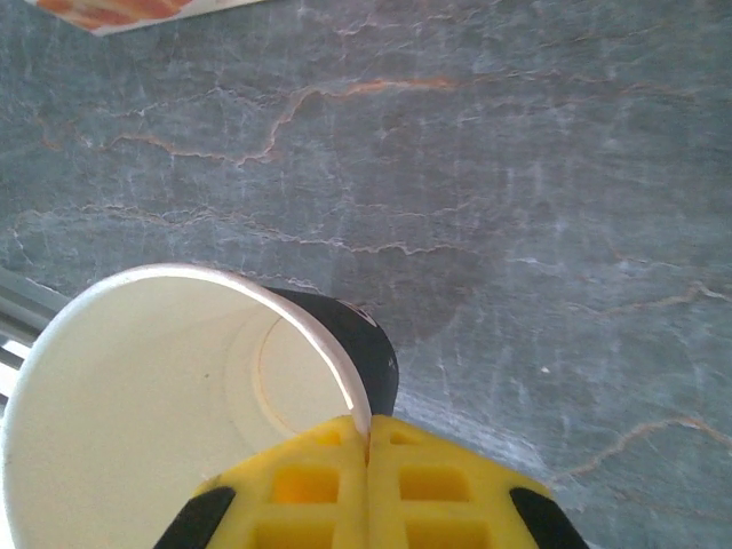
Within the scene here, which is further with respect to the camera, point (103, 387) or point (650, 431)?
point (650, 431)

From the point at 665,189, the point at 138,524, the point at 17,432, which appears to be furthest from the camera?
the point at 665,189

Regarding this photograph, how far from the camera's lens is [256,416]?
167mm

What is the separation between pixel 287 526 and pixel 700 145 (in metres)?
0.239

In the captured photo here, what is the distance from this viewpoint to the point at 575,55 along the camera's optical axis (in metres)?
0.212

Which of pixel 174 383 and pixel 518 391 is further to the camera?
pixel 518 391

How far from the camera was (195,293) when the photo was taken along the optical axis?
0.121 meters

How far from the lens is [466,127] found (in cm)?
22.5

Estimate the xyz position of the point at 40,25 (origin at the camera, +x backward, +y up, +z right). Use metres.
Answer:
(-0.265, 0.146, -0.197)

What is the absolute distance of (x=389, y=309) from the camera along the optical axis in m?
0.240

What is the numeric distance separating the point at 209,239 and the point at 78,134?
10.6 cm

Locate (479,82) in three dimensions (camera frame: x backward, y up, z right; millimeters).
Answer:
(-221, 94, 54)

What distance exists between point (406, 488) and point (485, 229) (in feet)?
0.575

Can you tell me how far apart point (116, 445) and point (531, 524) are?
11.5 cm

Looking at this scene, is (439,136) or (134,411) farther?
(439,136)

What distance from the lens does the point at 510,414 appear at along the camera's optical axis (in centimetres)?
23.3

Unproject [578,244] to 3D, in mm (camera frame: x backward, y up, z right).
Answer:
(-220, 13, 102)

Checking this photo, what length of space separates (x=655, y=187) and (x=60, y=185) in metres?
0.333

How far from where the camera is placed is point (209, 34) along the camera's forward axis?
24.5 cm

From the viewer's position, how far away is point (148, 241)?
0.867 feet

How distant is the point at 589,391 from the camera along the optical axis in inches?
8.85

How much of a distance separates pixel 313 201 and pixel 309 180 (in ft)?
0.039

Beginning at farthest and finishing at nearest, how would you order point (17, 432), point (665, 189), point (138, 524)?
point (665, 189) → point (138, 524) → point (17, 432)
